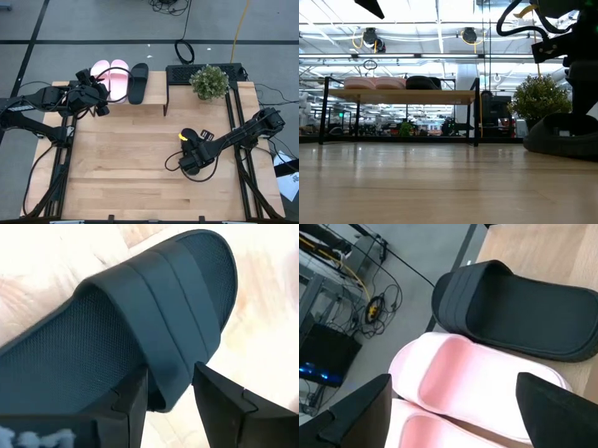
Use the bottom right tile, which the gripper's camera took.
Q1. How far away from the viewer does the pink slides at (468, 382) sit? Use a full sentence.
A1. In camera coordinates, the pink slides at (468, 382) has a depth of 307 mm.

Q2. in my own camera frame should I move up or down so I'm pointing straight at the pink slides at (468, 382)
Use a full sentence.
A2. In the wrist camera frame, the gripper points at the pink slides at (468, 382) by going down.

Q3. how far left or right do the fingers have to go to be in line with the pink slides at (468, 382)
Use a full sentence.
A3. The left/right gap between the gripper fingers and the pink slides at (468, 382) measures 35 mm to the right.

